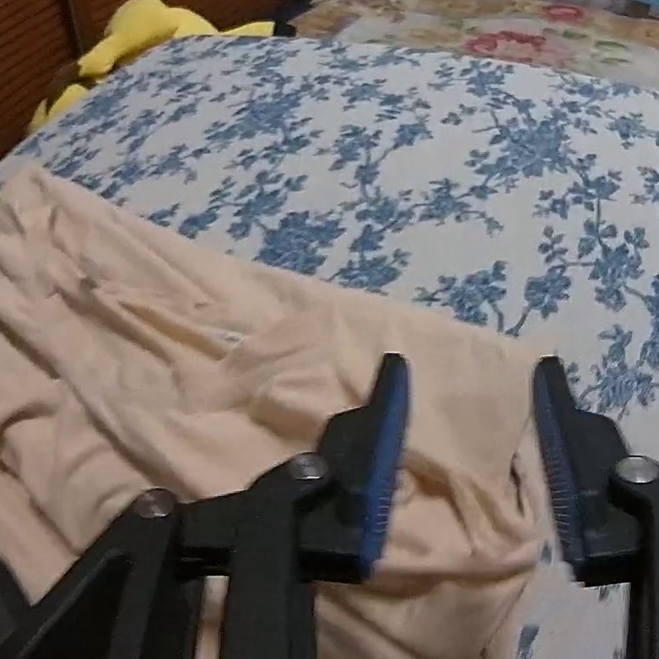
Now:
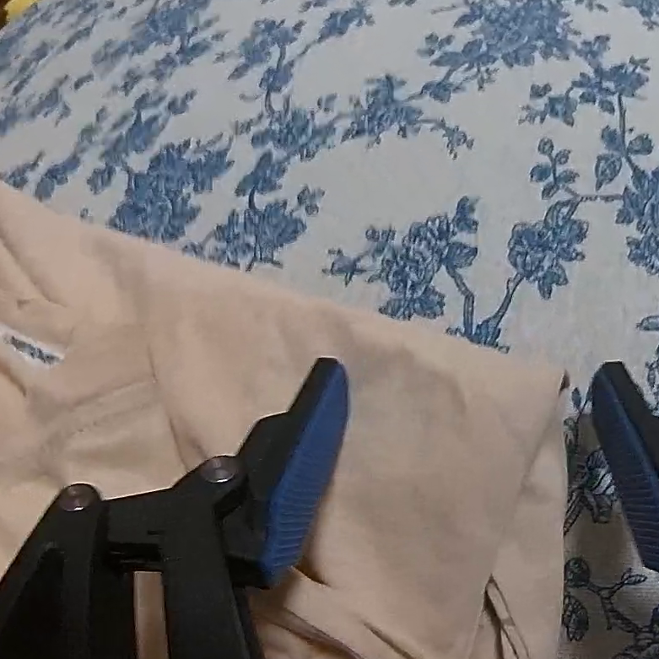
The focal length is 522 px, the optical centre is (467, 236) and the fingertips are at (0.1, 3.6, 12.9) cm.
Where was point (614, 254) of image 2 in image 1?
[586, 296]
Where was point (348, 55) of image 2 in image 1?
[416, 161]
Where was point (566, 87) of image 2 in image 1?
[563, 192]
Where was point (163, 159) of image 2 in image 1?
[290, 221]
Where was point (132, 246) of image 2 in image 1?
[285, 275]
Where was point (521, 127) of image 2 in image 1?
[533, 219]
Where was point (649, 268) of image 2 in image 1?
[607, 305]
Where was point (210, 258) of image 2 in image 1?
[341, 286]
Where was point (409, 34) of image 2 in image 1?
[458, 148]
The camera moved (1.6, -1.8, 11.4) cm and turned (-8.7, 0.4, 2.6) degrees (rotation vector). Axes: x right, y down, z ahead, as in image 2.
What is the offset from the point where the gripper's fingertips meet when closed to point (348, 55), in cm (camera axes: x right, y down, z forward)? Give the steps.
Same point in image 1: (416, 161)
Lens distortion: too large to triangulate
Depth by eye ≈ 23.3 cm
Right of the camera ≈ -5.7 cm
Down from the camera ≈ -8.6 cm
From the fingertips = (right, down, depth) − fingertips = (-5.7, -8.6, 23.3) − (0.1, 3.6, 12.9) = (-5.8, -12.2, 10.4) cm
Between the fingers? no
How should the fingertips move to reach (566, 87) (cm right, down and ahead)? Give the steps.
Same point in image 1: (563, 192)
Lens distortion: too large to triangulate
Depth by eye ≈ 21.5 cm
Right of the camera ≈ 4.2 cm
Down from the camera ≈ -6.4 cm
From the fingertips = (right, down, depth) − fingertips = (4.2, -6.4, 21.5) − (0.1, 3.6, 12.9) = (4.1, -10.0, 8.6) cm
Between the fingers? no
